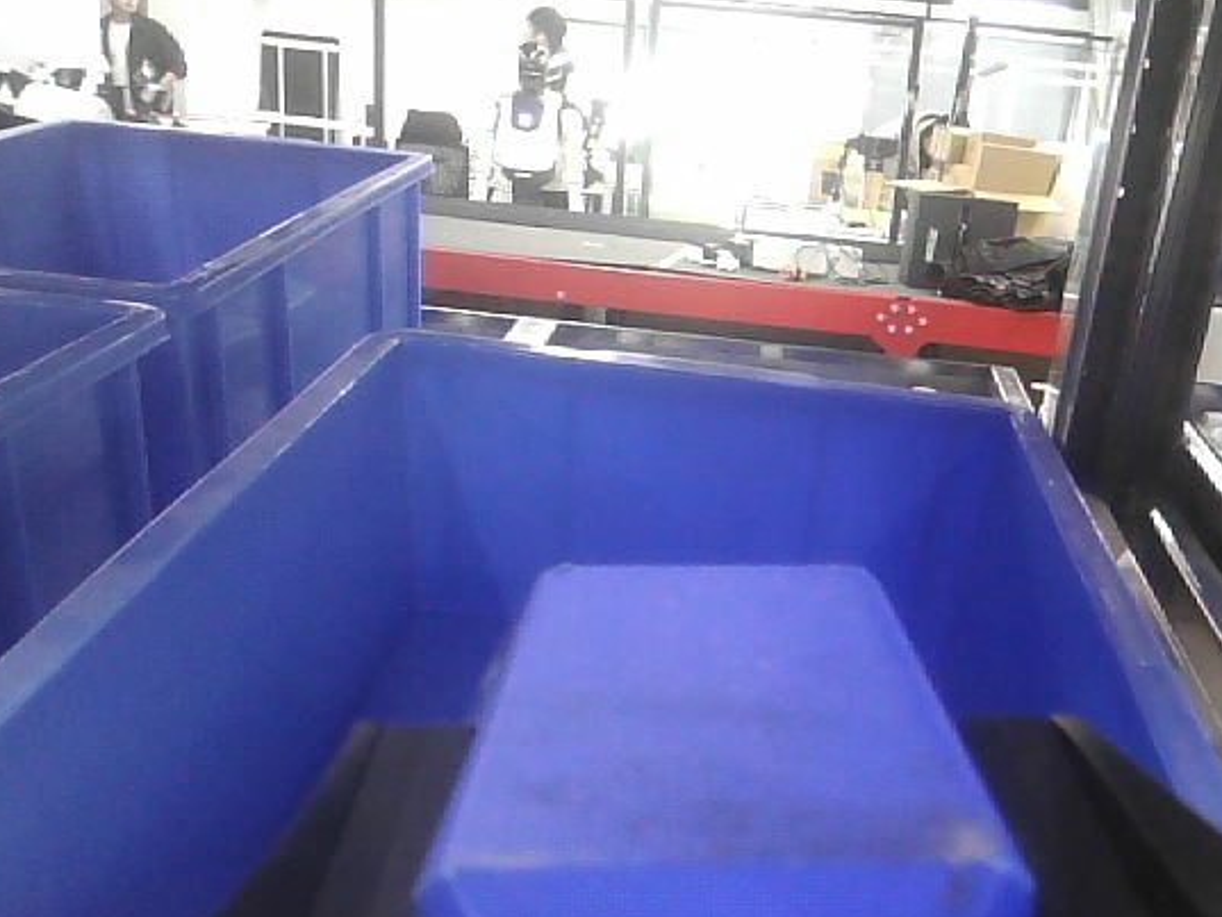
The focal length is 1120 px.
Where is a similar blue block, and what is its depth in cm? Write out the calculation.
Position in the image: (724, 845)
Edges: (447, 820), (1000, 820)
Size in the image = 1000 − 447 = 553 px
Actual size ≈ 3.8 cm
Distance = focal length × actual size / size in the image = 1120 × 3.8 / 553 = 7.7 cm
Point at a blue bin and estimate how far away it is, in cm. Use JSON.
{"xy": [274, 249], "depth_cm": 73.7}
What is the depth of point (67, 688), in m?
0.335
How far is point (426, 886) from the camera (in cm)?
7.2
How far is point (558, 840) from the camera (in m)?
0.073
